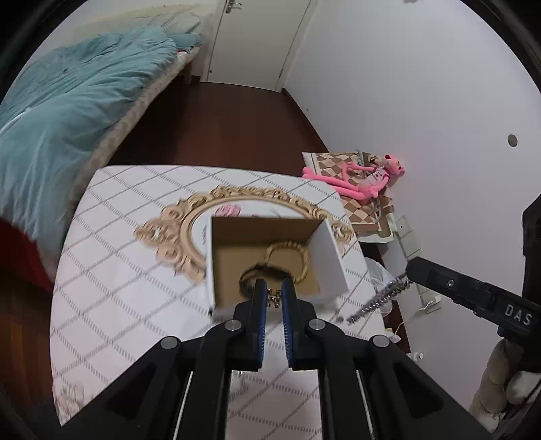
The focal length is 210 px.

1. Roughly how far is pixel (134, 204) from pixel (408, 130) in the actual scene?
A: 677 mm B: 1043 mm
B
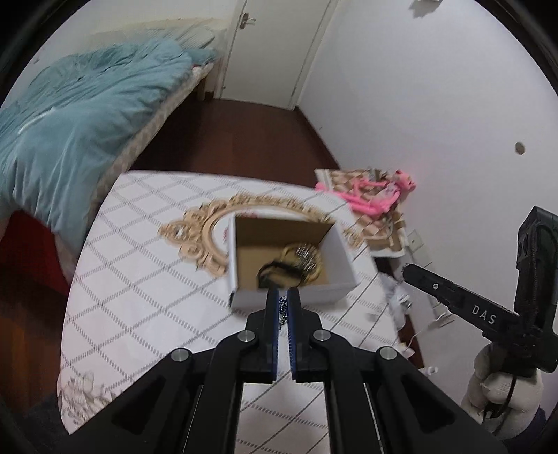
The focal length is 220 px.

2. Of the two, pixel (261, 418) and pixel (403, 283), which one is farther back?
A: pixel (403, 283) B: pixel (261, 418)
A
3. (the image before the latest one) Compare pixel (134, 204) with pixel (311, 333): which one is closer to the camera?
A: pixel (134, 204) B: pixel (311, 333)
B
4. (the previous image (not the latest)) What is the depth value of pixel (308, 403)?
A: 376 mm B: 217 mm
B
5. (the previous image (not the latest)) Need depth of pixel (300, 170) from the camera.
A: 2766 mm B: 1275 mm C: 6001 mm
B
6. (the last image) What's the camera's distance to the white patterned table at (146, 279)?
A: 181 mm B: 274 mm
B
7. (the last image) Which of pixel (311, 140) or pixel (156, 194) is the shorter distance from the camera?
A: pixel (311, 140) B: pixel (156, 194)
B
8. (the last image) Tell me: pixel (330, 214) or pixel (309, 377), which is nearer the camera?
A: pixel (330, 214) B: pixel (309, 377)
B
